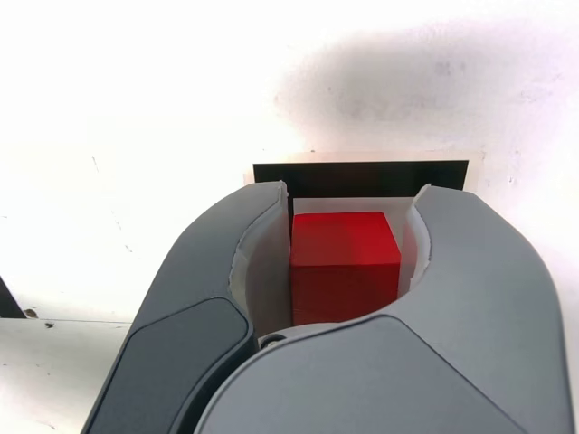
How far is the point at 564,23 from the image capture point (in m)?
0.127

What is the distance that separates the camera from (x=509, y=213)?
0.549 ft

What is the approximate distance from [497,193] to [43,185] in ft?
0.740

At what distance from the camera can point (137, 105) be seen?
157 mm

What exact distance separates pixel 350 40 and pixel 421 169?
2.52 inches

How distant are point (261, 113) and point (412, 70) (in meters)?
0.064

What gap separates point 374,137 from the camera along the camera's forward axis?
0.508ft

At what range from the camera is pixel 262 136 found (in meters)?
0.159

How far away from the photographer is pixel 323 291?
0.131 m

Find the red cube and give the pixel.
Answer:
[344,262]

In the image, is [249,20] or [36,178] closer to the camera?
[249,20]

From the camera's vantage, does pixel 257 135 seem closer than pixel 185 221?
Yes

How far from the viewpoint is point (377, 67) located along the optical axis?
14.0 cm

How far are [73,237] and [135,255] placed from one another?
0.118 feet

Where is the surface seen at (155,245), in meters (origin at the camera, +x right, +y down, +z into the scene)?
(-0.073, 0.016, 0.196)

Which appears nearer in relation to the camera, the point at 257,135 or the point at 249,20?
the point at 249,20

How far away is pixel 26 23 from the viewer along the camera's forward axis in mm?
144

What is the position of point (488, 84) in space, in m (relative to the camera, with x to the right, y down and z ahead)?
(0.081, -0.053, 0.140)
